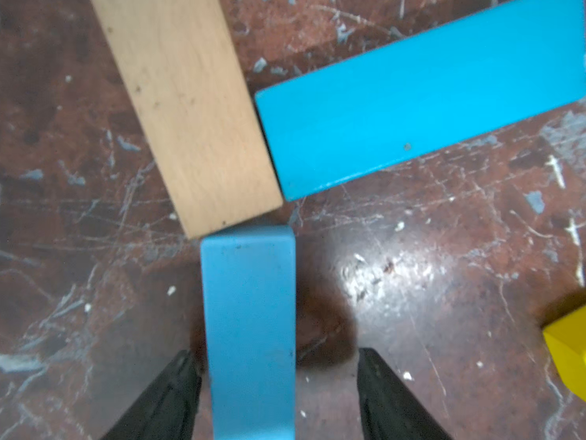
[INFO] true distance the light-blue bar near 249,337 to the surface at 386,230: 58 mm
[INFO] depth at the surface at 52,190: 82 mm
[INFO] the teal bar near 418,93 distance to camera: 74 mm
[INFO] sensor-to-tan bar near 181,102 distance: 67 mm
[INFO] depth order the surface at 386,230 vs the surface at 502,69 - farther: The surface at 386,230
